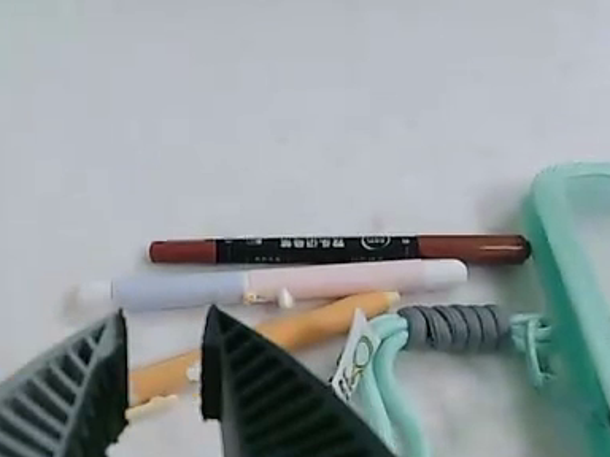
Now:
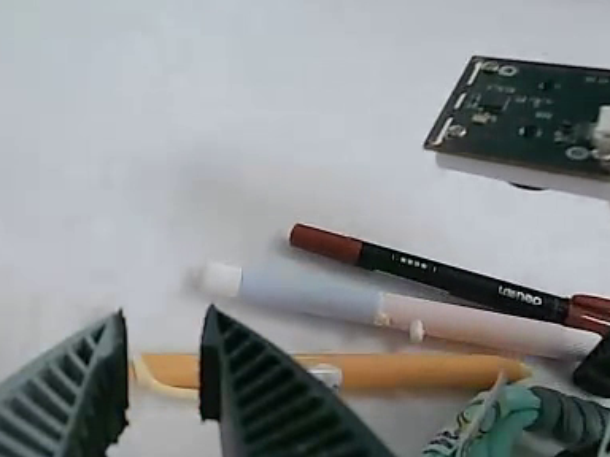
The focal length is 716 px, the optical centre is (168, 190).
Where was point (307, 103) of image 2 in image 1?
[151, 122]
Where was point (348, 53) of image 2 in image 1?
[178, 64]
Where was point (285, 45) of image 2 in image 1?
[118, 75]
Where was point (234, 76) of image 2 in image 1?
[78, 119]
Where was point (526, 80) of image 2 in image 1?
moved
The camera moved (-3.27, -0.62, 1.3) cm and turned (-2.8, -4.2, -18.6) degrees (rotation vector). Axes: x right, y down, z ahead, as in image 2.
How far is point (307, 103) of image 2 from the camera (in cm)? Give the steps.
Same point in image 1: (151, 122)
Lens distortion: small
With the camera's turn undone = (151, 122) rotated by (2.8, 4.2, 18.6) degrees = (231, 94)
Shift in x = 231 - 307 = -76 px
Pixels from centre = 231 - 168 = 63 px
Depth = (focal length * move right - pixels from centre * move ahead) / shift = (716 * (-3.27) - 63 * 1.3) / (-76) = (-2341.32 - 81.9) / (-76) = -2423.22 / (-76) = 31.9 cm
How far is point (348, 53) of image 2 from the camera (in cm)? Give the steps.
Same point in image 1: (178, 64)
Lens distortion: small
With the camera's turn undone = (178, 64) rotated by (2.8, 4.2, 18.6) degrees = (276, 46)
Shift in x = 276 - 348 = -72 px
Pixels from centre = 276 - 168 = 108 px
Depth = (focal length * move right - pixels from centre * move ahead) / shift = (716 * (-3.27) - 108 * 1.3) / (-72) = (-2341.32 - 140.4) / (-72) = -2481.72 / (-72) = 34.5 cm
